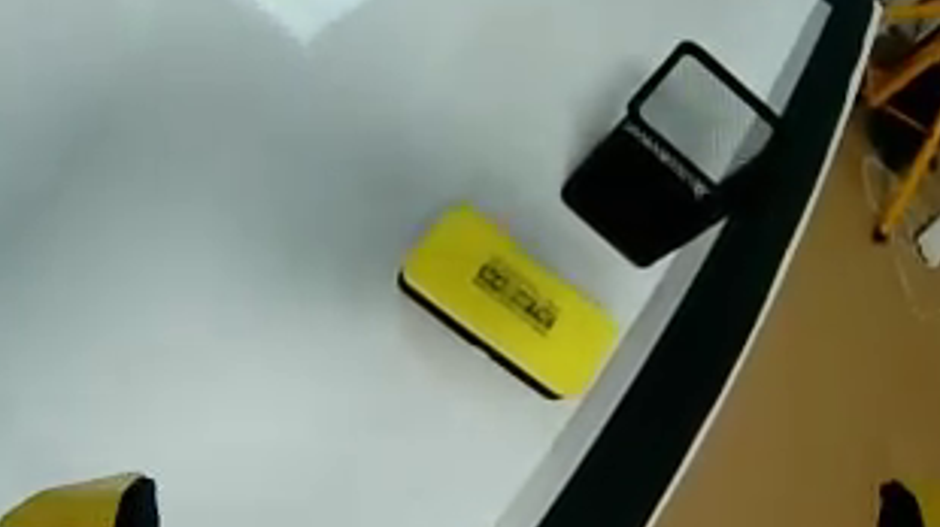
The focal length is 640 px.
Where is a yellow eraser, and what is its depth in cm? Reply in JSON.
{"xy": [486, 289], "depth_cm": 31.7}
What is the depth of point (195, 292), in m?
0.289
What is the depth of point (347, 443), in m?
0.285
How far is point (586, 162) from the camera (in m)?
0.392
